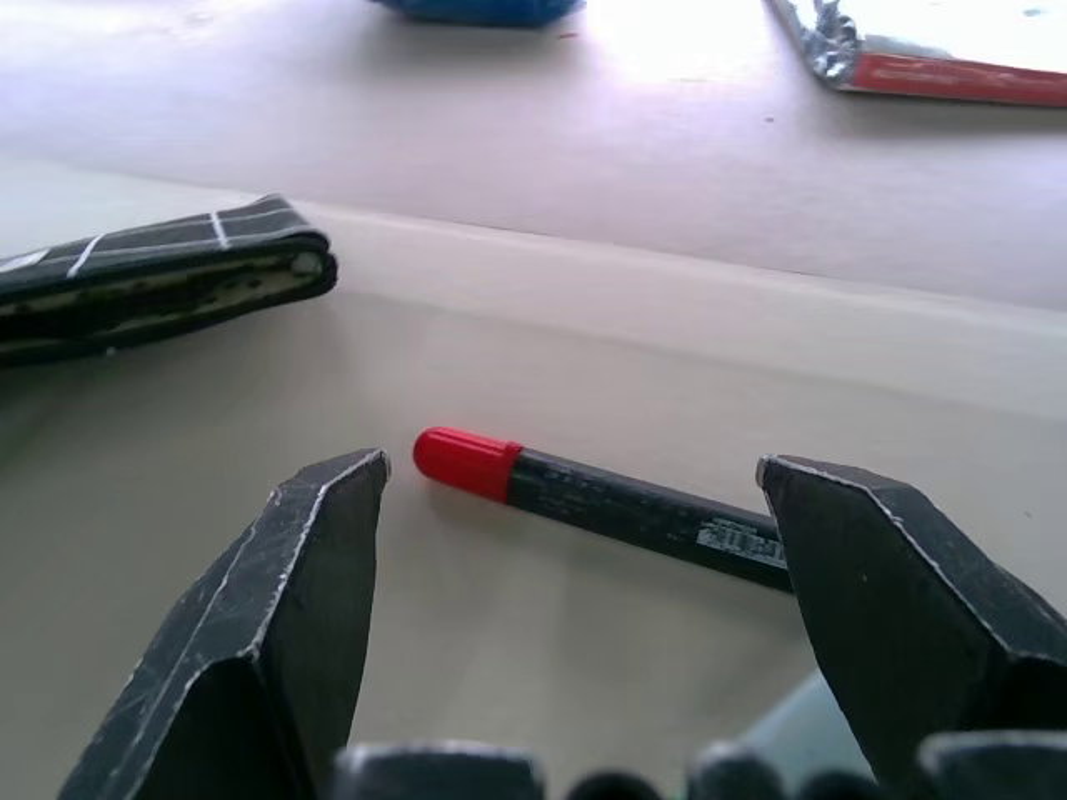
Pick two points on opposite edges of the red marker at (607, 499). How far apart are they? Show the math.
True span ≈ 1.8 cm
Opposite edges: (597, 534), (616, 474)
Span in pixels = √((616 − 597)² + (534 − 474)²) = 63 px
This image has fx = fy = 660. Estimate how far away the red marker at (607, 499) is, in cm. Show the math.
Depth = focal length × true span ÷ span in pixels = 660 × 1.8 ÷ 63 = 18.9 cm
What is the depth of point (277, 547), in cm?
6.7
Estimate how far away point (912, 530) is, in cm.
6.8
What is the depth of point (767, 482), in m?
0.101
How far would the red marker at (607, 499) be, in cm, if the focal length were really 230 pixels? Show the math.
Depth = focal length × true span ÷ span in pixels = 230 × 1.8 ÷ 63 = 6.6 cm
